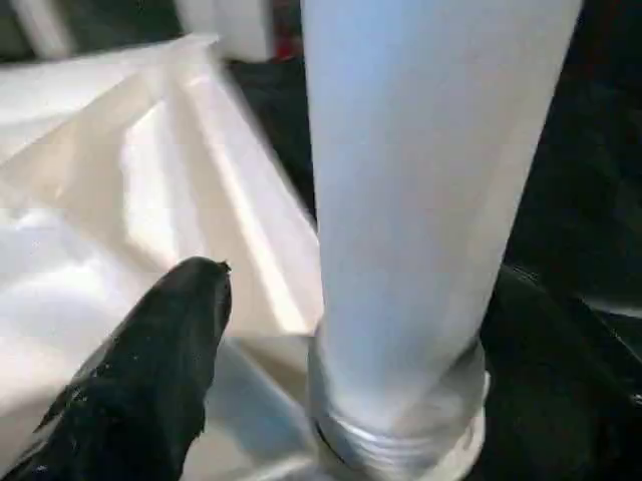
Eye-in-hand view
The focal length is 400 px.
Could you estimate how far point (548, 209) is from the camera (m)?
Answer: 0.222 m
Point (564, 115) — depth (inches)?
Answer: 12.5 in
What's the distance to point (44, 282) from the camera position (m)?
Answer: 0.183 m
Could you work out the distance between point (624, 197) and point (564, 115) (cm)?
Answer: 12.0 cm
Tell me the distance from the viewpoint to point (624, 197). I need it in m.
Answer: 0.229 m
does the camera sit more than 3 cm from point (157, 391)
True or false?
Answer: true
